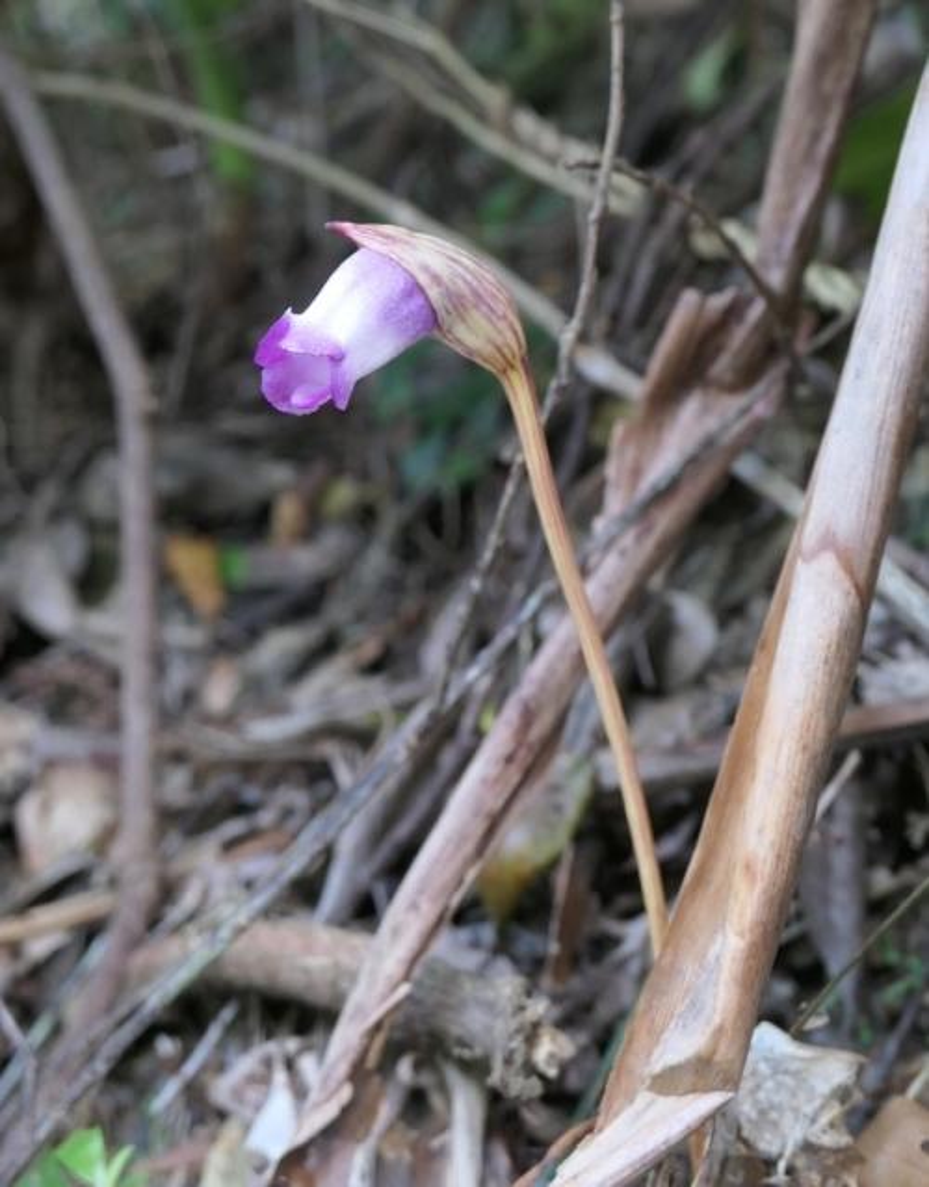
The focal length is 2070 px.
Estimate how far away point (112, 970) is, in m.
0.564
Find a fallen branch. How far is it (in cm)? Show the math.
Pixel: (424, 1013)
Opposite edges: (153, 942), (569, 1046)
Apparent span = √((569 − 153)² + (1046 − 942)²) = 429 px
Real span ≈ 10.2 cm
Depth = focal length × real span / apparent span = 2070 × 10.2 / 429 = 49.2 cm
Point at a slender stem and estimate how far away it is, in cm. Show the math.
Pixel: (591, 641)
Opposite edges: (513, 368), (658, 948)
Apparent span = √((658 − 513)² + (948 − 368)²) = 598 px
Real span ≈ 12.2 cm
Depth = focal length × real span / apparent span = 2070 × 12.2 / 598 = 42.2 cm
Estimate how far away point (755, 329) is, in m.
0.555
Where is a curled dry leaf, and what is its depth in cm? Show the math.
Pixel: (794, 1095)
Opposite edges: (781, 1158), (803, 1043)
Apparent span = √((803 − 781)² + (1158 − 1043)²) = 117 px
Real span ≈ 2.4 cm
Depth = focal length × real span / apparent span = 2070 × 2.4 / 117 = 42.5 cm
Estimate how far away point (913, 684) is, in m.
0.541
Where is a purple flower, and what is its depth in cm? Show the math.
Pixel: (342, 333)
Opposite edges: (266, 396), (411, 277)
Apparent span = √((411 − 266)² + (396 − 277)²) = 188 px
Real span ≈ 3.5 cm
Depth = focal length × real span / apparent span = 2070 × 3.5 / 188 = 38.5 cm
